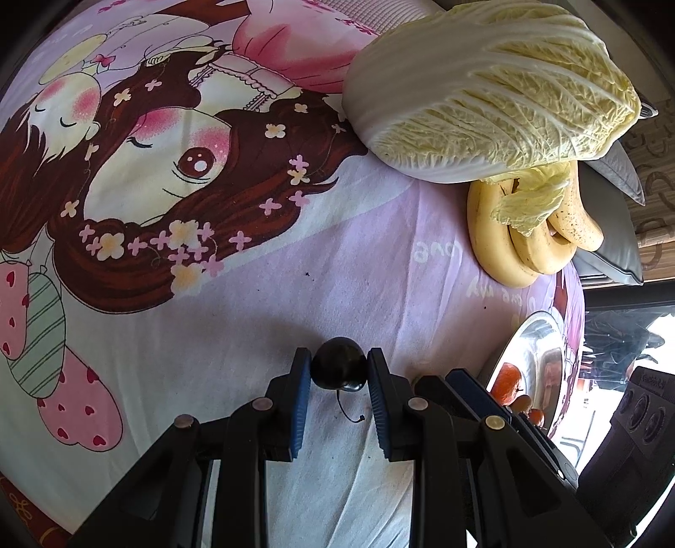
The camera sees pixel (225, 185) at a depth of 4.7 inches.
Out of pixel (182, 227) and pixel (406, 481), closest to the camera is pixel (182, 227).
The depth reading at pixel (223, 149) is 4.6 inches.
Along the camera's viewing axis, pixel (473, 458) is 2.4 inches out.
